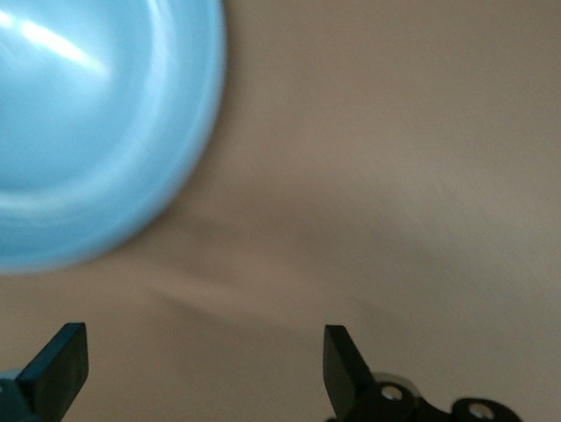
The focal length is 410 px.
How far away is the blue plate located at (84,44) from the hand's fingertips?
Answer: Around 144 mm.
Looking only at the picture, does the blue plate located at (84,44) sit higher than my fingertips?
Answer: Yes.
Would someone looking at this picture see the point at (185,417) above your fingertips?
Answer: No.
